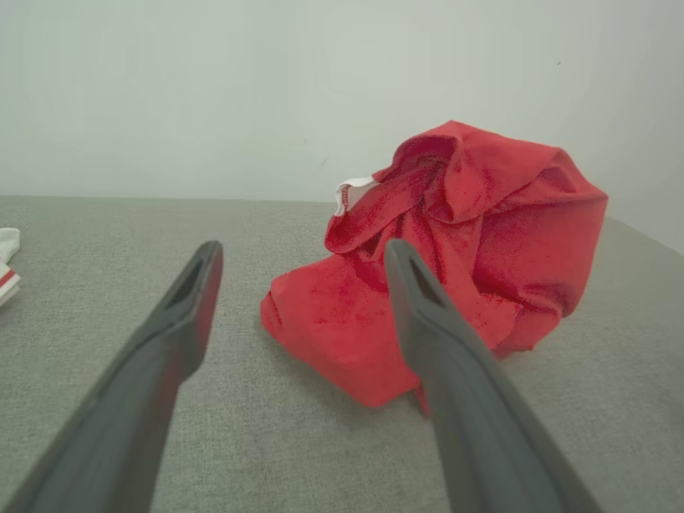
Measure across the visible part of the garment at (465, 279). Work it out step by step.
Physical size ≈ 15.9 cm
Edges: (338, 189), (543, 335)
Size in the image = √((543 − 338)² + (335 − 189)²) = 252 px
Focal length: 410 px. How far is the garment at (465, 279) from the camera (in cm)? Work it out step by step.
Depth = focal length × physical size ÷ size in the image = 410 × 15.9 ÷ 252 = 25.9 cm
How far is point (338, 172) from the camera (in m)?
0.66
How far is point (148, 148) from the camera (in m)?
0.57
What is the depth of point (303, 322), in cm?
22.5
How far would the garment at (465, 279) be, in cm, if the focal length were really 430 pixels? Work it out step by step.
Depth = focal length × physical size ÷ size in the image = 430 × 15.9 ÷ 252 = 27.1 cm
